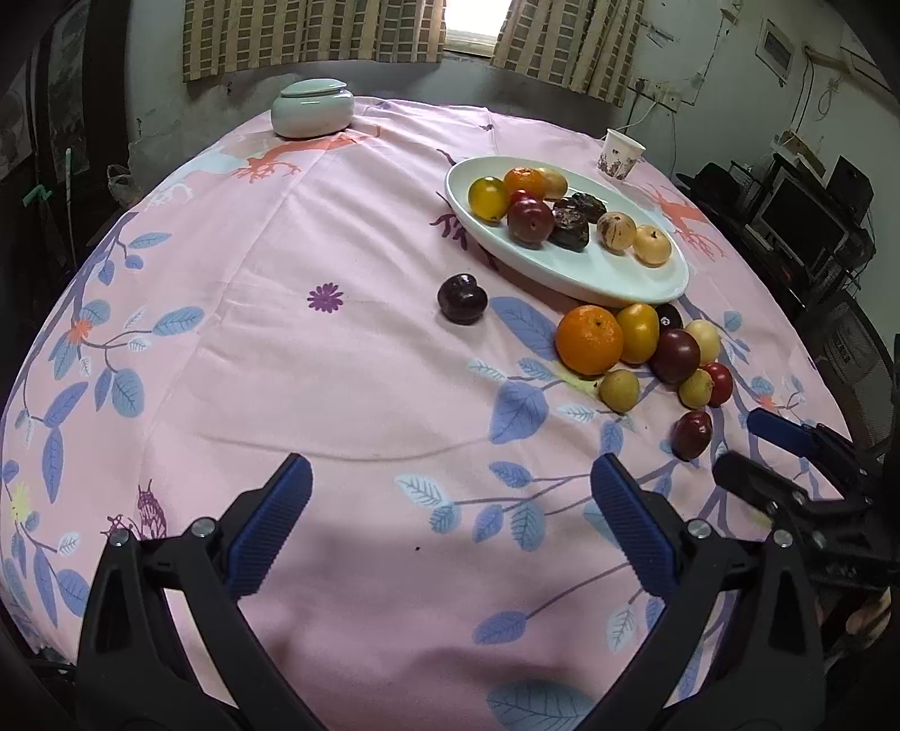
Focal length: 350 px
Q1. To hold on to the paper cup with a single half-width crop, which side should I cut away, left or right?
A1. Left

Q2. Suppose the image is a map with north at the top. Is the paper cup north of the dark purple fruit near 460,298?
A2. Yes

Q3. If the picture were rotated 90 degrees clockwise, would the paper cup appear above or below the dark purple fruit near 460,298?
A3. Below

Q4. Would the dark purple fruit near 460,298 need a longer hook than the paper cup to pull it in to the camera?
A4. No

